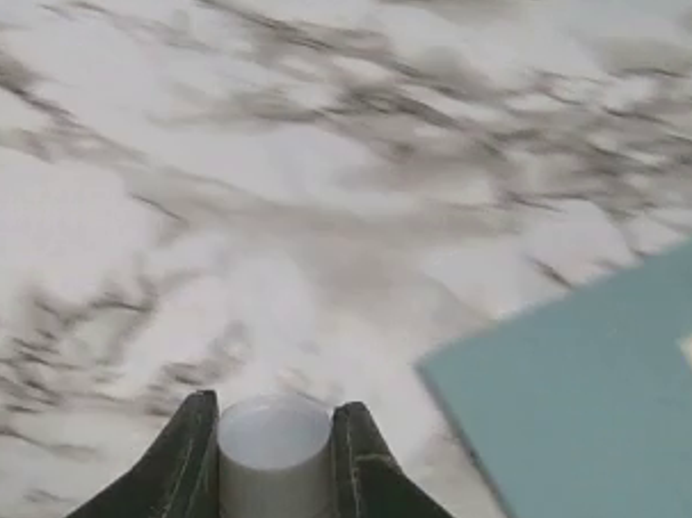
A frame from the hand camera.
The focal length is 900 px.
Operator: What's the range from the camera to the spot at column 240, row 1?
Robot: 32.2 cm.
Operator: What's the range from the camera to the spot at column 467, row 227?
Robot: 29.9 cm.
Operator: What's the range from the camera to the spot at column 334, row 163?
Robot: 29.5 cm.
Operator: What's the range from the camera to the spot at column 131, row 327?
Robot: 23.8 cm.
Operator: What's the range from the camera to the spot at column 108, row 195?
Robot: 25.9 cm.
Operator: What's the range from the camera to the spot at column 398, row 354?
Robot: 26.2 cm.
